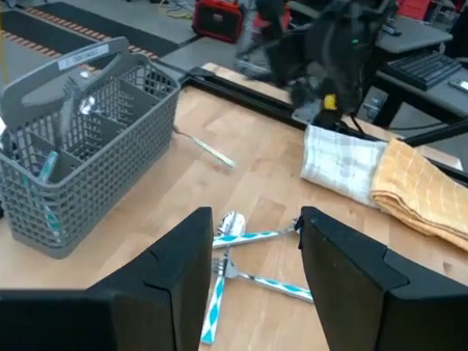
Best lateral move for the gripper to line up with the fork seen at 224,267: left.
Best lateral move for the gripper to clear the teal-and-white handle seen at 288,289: left.
